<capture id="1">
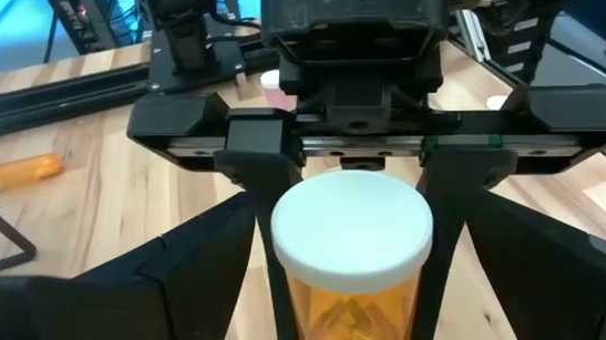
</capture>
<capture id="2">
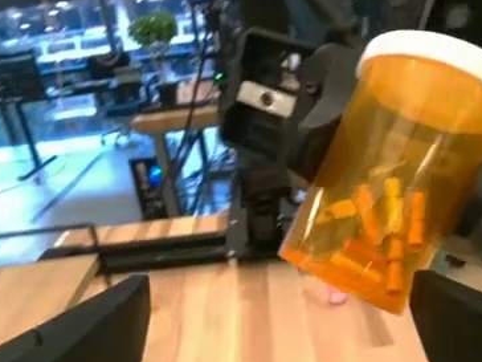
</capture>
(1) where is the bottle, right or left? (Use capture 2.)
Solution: right
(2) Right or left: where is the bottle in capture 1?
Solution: left
